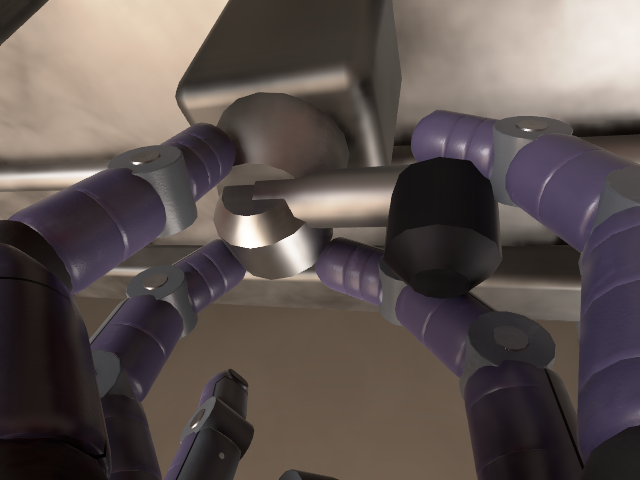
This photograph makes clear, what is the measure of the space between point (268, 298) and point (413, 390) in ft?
4.780

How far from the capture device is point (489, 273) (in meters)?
0.117

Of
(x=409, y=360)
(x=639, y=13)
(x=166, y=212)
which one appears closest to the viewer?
(x=166, y=212)

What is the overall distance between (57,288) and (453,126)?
4.19 inches

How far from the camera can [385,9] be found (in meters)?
0.166

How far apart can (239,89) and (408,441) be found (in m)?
1.665

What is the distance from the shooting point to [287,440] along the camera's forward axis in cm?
168.5

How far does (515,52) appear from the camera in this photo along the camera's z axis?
0.198 metres

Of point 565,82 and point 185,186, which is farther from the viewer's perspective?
point 565,82

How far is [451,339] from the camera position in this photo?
117 millimetres

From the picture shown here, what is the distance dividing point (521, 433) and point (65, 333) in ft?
0.284

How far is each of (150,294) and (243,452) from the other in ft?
0.220

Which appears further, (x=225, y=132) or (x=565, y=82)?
(x=565, y=82)

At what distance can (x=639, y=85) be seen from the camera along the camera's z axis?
19.9 centimetres

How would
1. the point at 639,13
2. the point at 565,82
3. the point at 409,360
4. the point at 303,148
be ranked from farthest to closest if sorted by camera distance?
1. the point at 409,360
2. the point at 565,82
3. the point at 639,13
4. the point at 303,148

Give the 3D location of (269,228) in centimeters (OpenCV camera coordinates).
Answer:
(-1.6, -0.4, 13.8)

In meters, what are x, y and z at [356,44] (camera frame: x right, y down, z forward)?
(0.012, -0.065, 0.142)

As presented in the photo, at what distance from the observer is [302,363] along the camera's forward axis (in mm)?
1860

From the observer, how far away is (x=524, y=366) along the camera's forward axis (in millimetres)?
101

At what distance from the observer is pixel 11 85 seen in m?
0.274

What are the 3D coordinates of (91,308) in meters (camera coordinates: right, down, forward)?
(-1.270, 0.381, 2.380)

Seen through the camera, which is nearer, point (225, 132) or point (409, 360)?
point (225, 132)

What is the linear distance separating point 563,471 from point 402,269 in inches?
2.20
